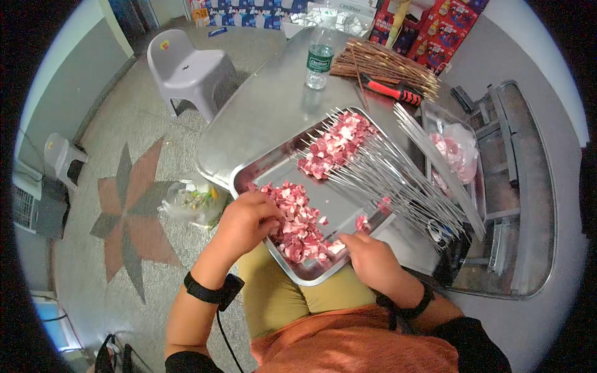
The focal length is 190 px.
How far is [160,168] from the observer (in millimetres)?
910

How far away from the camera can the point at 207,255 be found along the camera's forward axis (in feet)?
0.770

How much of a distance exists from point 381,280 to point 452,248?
299 millimetres

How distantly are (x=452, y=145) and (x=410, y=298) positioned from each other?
1.248 feet

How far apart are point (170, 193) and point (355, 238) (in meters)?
0.826

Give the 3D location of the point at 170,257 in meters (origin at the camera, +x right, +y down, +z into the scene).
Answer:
(-0.711, 0.354, 0.791)

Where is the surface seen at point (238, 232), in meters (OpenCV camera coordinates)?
(-0.088, 0.056, 0.245)

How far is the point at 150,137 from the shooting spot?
0.958 metres

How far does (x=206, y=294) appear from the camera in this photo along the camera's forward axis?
221 millimetres

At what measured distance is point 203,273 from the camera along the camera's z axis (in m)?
0.225

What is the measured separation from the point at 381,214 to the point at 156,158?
1236 millimetres

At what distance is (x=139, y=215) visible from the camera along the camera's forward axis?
79.5 centimetres

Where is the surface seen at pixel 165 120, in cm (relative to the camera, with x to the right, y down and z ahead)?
(-94.8, -48.3, 99.6)

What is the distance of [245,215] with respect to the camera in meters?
0.255

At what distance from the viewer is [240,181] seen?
1.302ft

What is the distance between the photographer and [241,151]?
1.420 feet
